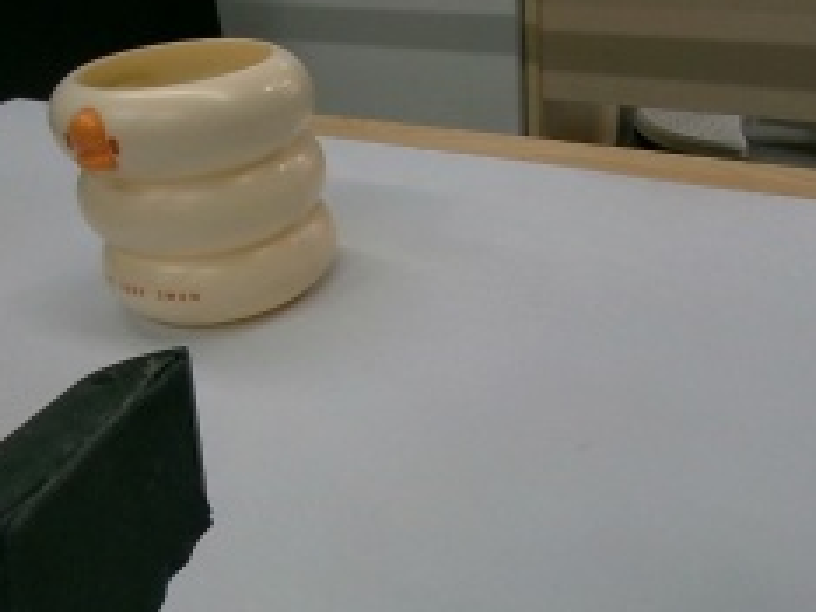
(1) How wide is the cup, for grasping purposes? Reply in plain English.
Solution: That'd be about 9.6 cm.
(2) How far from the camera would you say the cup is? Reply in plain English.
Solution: 28.8 cm from the camera.
